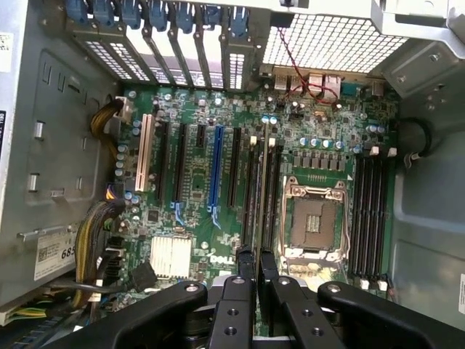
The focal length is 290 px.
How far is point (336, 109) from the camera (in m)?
0.328
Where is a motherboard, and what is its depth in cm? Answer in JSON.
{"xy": [221, 171], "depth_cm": 32.9}
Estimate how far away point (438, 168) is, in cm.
26.6
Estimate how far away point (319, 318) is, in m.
0.082
